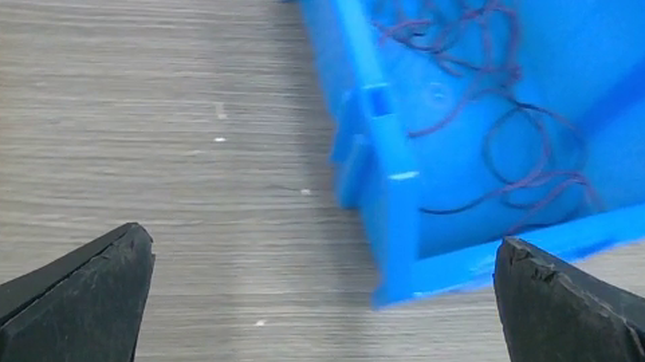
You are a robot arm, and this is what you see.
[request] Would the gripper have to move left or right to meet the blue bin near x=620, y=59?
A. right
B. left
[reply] A. right
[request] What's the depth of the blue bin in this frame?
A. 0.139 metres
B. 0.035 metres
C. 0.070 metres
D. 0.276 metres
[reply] D. 0.276 metres
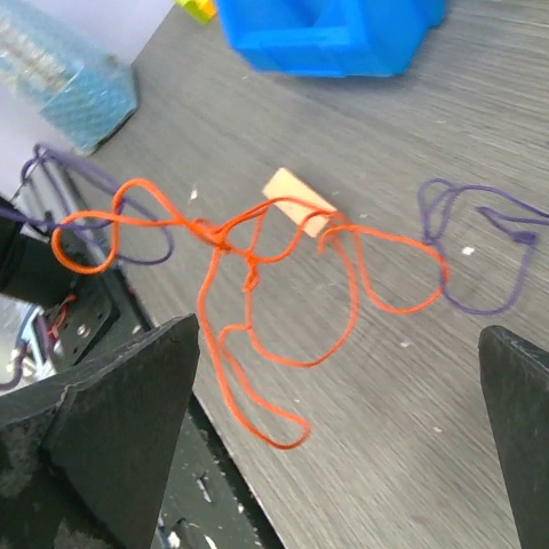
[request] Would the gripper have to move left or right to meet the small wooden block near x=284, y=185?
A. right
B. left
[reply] B. left
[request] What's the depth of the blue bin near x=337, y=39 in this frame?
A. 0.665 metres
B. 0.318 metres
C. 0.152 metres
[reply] B. 0.318 metres
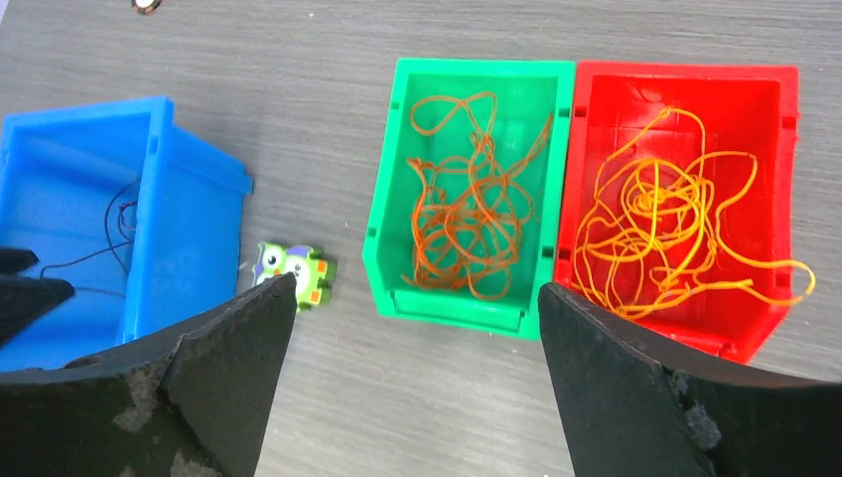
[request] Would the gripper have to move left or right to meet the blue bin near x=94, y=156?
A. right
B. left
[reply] B. left
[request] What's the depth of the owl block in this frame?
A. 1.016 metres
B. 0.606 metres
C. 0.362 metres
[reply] C. 0.362 metres
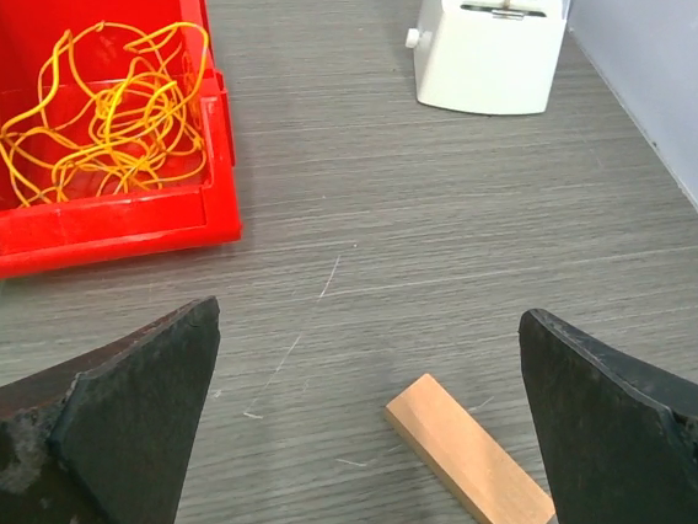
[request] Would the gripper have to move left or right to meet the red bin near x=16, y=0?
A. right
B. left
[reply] B. left
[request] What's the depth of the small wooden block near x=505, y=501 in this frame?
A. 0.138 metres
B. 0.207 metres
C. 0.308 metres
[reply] B. 0.207 metres
